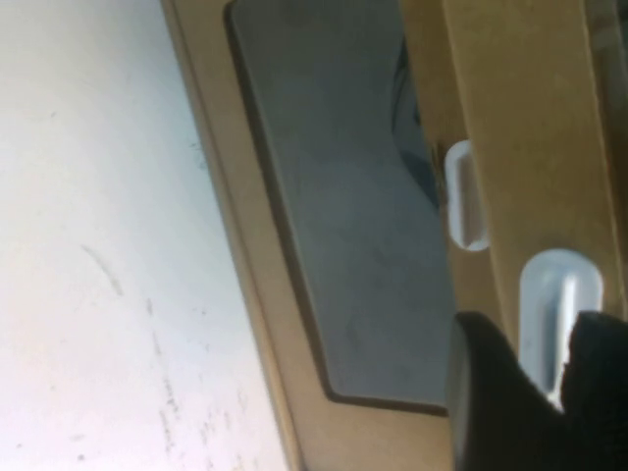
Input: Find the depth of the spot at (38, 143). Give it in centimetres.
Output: 21.0 cm
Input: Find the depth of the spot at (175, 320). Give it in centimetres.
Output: 25.3 cm
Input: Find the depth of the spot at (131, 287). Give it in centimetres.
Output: 23.6 cm
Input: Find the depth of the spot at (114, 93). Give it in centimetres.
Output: 23.7 cm
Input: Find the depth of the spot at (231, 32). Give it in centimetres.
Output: 24.0 cm
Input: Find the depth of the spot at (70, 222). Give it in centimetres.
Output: 21.7 cm
